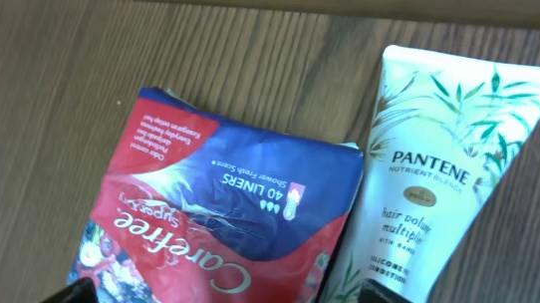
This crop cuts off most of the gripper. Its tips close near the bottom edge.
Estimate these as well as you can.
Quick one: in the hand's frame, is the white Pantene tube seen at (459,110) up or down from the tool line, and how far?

0.038m up

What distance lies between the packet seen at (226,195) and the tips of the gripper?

0.060m

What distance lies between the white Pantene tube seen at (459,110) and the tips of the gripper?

0.140m

